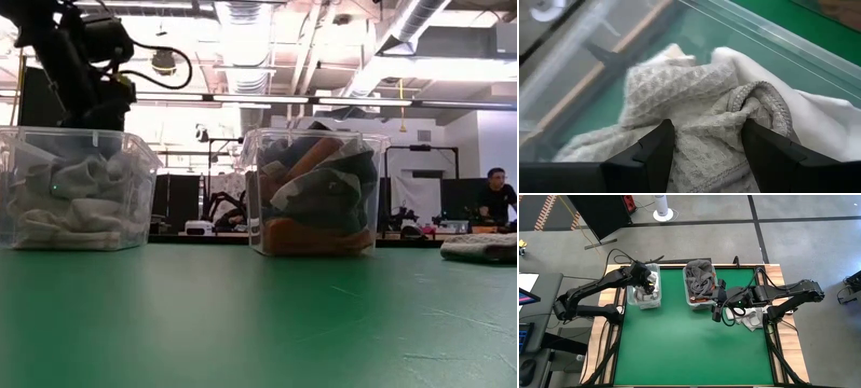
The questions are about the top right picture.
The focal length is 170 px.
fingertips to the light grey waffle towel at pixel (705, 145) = Left 0.1 inches / down 0.1 inches / back 0.6 inches
